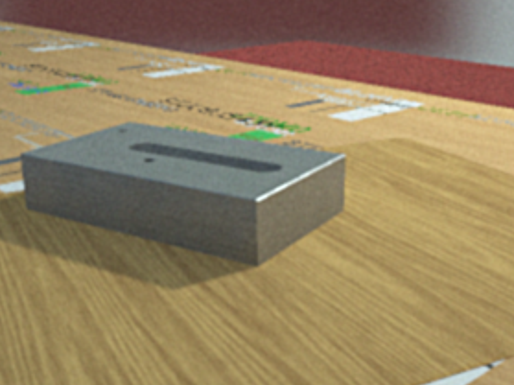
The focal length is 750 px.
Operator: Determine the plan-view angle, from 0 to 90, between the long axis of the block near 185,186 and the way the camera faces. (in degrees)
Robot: 57
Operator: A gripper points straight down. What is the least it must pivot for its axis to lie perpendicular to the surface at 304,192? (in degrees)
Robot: 90
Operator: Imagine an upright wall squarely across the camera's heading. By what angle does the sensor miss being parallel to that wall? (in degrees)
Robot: 18
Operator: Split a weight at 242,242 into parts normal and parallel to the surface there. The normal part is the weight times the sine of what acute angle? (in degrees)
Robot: 0
